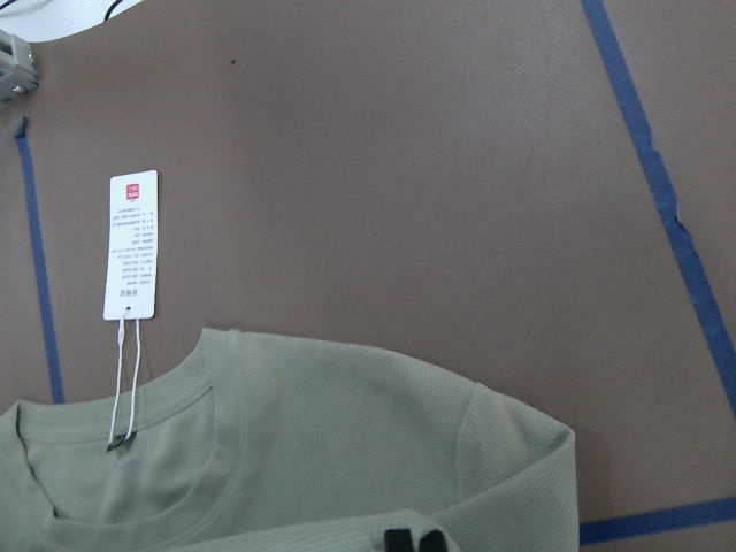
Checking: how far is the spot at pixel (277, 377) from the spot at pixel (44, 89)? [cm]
29.5
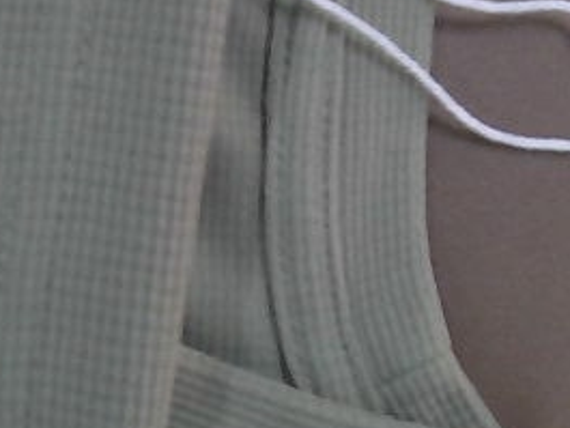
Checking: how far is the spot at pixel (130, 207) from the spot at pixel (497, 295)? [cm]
6.3
